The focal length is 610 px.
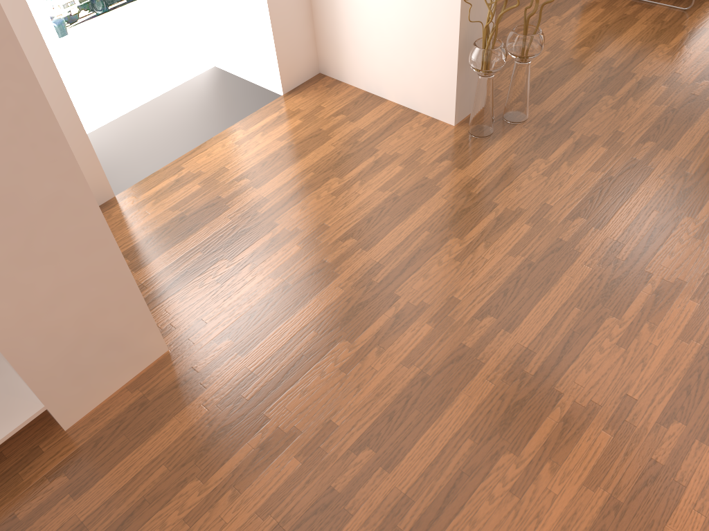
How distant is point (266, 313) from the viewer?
2747 mm

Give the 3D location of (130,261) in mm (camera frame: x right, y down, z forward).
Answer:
(-1112, -22, 3047)

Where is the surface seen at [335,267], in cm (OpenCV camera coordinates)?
(-9, 1, 292)

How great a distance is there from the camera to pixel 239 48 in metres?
4.09

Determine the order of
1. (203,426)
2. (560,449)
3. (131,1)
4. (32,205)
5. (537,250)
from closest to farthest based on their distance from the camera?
(32,205)
(560,449)
(203,426)
(537,250)
(131,1)

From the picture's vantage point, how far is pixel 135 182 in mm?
4353

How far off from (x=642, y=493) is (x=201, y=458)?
1.56 metres

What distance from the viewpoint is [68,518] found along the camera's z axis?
7.08 feet

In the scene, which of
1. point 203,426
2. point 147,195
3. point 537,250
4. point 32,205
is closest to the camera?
point 32,205

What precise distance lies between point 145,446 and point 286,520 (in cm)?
63

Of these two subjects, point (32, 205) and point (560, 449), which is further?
point (560, 449)

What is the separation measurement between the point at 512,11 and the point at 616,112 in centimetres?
149

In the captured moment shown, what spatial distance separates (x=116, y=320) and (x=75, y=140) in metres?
1.23

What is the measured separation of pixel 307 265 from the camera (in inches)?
116

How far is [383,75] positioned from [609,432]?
2.51 metres

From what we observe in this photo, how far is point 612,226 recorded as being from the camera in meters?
2.97

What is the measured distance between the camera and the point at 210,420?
2387 mm

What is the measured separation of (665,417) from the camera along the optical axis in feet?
7.41

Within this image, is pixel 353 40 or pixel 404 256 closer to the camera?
pixel 404 256

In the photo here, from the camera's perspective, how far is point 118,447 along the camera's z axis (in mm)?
2334

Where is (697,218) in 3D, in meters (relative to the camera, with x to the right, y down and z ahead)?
(1.66, -0.23, 2.97)

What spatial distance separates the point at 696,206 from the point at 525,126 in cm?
104

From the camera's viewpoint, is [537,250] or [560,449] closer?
[560,449]
